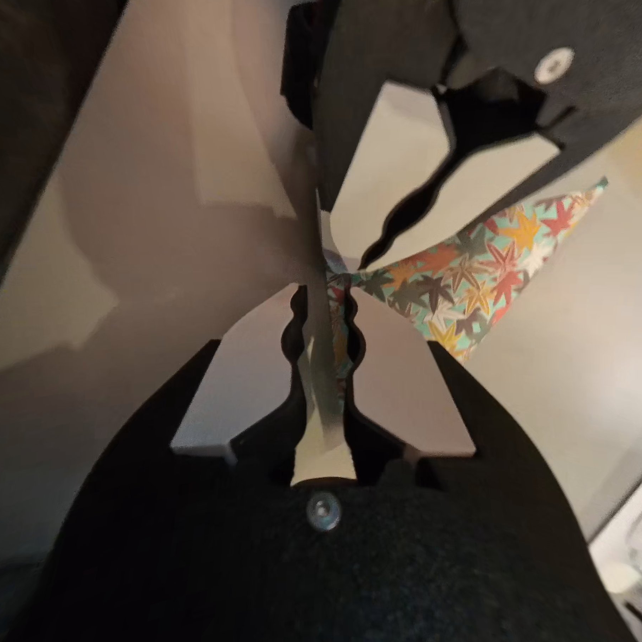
### camera to point (191, 408) distance pls
A rough figure will do.
Around 0.07 m.

### camera to point (627, 161) distance pls
A rough figure will do.
Around 0.18 m.

### camera to point (270, 134) distance pls
A rough figure will do.
Around 0.13 m.

### camera to point (622, 183) distance pls
A rough figure will do.
Around 0.18 m.

### camera to point (168, 269) distance pls
A rough figure will do.
Around 0.13 m.

### camera to point (270, 101) distance pls
A rough figure will do.
Around 0.12 m.

### What's the distance to point (562, 119) from the camera position? A rough figure will do.
Around 0.07 m.

### If I drew a straight line from point (168, 269) to point (622, 183), how long would it be? A rough figure will do.
Around 0.28 m.

